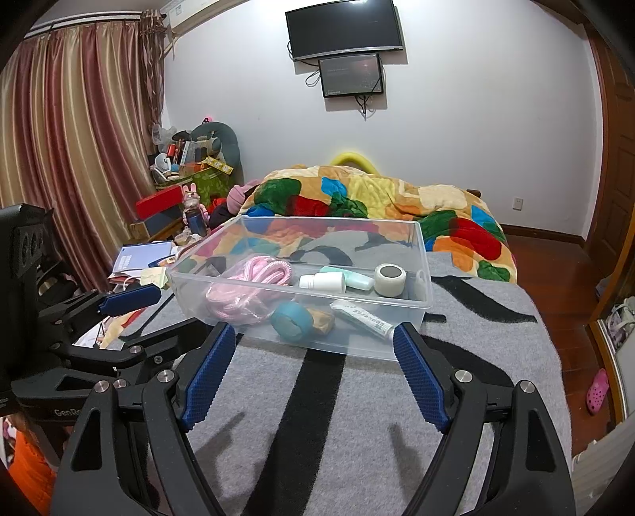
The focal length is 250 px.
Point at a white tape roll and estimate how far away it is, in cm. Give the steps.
Pixel: (389, 274)
Edges: (374, 280), (405, 280)
Size in pixels = 405 - 374 = 31 px
True size ≈ 3.6 cm
Distance = focal length × true size / size in pixels = 250 × 3.6 / 31 = 29.0 cm
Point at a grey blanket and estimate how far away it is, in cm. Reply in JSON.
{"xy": [312, 432], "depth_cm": 15.1}
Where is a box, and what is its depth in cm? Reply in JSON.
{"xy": [309, 244], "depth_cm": 34.4}
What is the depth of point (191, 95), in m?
1.577
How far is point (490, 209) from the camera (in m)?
1.457
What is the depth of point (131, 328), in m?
0.264
